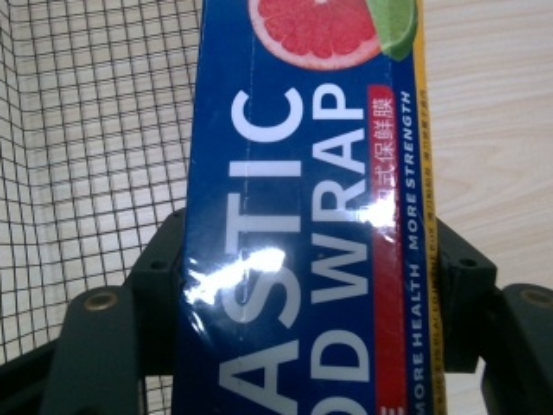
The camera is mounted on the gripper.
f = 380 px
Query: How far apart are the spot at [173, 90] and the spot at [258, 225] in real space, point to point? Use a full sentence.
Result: The distance separating the spot at [173, 90] and the spot at [258, 225] is roughly 21.8 cm.
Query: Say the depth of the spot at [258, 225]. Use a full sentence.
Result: Along the camera's viewing axis, the spot at [258, 225] is 6.9 cm out.
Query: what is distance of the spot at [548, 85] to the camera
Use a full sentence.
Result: In this image, the depth of the spot at [548, 85] is roughly 27.9 cm.
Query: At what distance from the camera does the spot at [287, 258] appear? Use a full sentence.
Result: In camera coordinates, the spot at [287, 258] has a depth of 6.8 cm.
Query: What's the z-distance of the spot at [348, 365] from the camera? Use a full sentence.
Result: From where the picture was taken, the spot at [348, 365] is about 6.4 cm away.
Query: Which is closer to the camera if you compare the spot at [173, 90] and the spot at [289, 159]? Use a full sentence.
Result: Of the spot at [173, 90] and the spot at [289, 159], the camera is closer to the spot at [289, 159].
